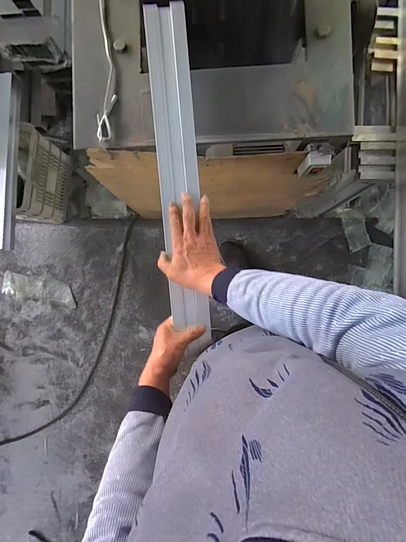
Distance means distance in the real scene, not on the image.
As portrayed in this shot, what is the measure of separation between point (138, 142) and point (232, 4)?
14.65 inches

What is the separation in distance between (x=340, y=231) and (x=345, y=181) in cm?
42.8

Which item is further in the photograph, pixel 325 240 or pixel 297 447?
pixel 325 240

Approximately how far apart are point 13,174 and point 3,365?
3.179 ft

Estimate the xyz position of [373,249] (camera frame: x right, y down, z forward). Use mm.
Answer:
(876, -114, 1470)

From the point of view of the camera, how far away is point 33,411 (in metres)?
1.463

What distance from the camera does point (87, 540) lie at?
35.0 cm

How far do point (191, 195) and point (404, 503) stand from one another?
520mm

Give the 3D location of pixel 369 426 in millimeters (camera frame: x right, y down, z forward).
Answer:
(110, 102, 189)

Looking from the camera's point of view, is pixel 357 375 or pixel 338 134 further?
pixel 338 134

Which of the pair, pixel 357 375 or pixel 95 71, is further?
pixel 95 71

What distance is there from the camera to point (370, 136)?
2.649 ft

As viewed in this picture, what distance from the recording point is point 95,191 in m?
1.421

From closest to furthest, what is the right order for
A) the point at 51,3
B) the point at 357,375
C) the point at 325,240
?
the point at 357,375
the point at 51,3
the point at 325,240

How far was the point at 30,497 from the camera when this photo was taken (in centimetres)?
146.8

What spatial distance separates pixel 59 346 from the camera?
144.5 cm

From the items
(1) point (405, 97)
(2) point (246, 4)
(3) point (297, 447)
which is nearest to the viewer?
(3) point (297, 447)

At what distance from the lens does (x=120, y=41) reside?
2.085 feet

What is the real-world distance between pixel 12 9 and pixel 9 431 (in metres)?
1.820

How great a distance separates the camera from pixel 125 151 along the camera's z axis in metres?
0.637

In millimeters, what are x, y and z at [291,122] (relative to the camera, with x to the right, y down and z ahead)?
(192, -322, 620)

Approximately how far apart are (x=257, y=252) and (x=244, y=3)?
3.264 ft

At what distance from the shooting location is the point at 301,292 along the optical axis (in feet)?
1.302
